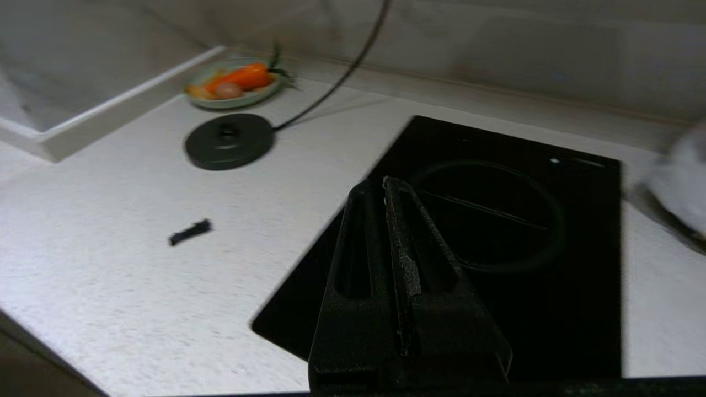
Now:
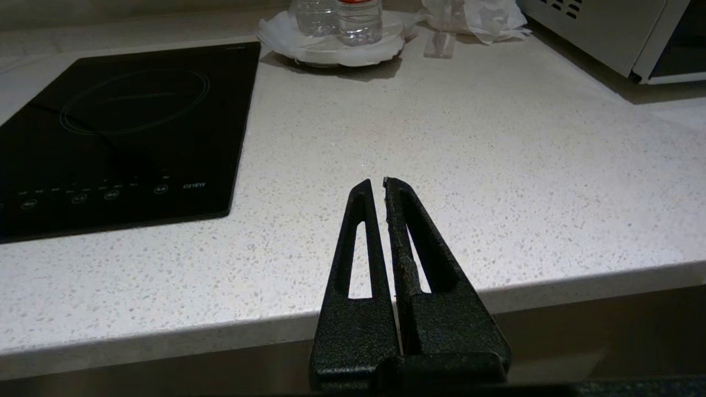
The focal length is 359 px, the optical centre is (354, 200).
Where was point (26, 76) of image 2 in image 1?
[198, 109]
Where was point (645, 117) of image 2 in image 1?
out of view
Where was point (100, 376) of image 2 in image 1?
out of view
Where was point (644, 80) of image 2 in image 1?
out of view
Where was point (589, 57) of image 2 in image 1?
out of view
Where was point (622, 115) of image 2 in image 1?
out of view
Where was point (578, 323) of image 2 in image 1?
out of view
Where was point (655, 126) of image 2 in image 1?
out of view
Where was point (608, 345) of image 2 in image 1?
out of view
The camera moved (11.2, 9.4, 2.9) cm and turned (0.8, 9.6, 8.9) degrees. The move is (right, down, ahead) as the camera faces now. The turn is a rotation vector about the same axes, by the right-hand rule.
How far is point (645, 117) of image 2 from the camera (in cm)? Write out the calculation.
In image 1: out of view, so can't triangulate
Depth by eye: about 41.2 cm
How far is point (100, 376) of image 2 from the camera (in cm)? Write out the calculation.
In image 1: out of view, so can't triangulate
Depth by eye: about 28.6 cm
